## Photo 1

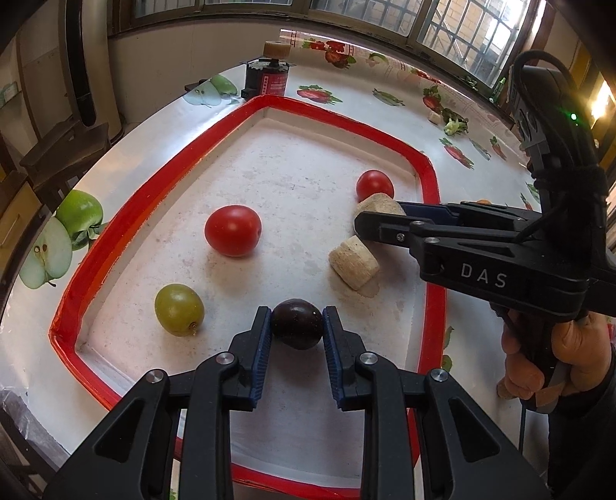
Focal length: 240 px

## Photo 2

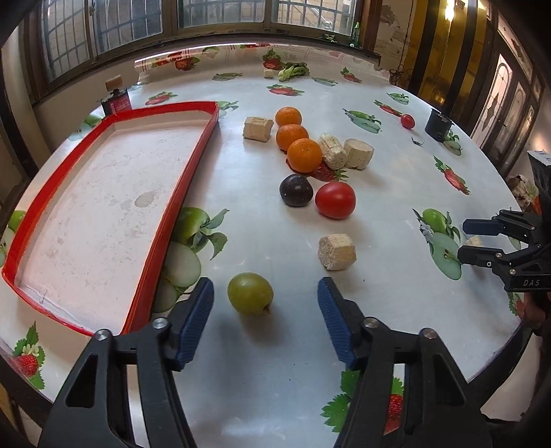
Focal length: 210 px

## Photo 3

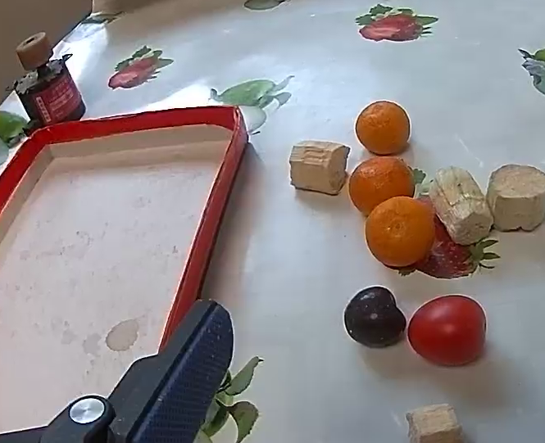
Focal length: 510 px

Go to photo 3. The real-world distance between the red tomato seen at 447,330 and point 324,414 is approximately 0.067 m.
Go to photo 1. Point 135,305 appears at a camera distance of 0.117 m.
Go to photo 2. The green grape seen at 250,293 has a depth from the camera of 0.113 m.
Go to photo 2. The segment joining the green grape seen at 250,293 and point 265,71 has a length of 0.532 m.
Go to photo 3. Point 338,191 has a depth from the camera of 0.306 m.
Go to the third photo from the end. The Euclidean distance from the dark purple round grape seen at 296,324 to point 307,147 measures 0.184 m.
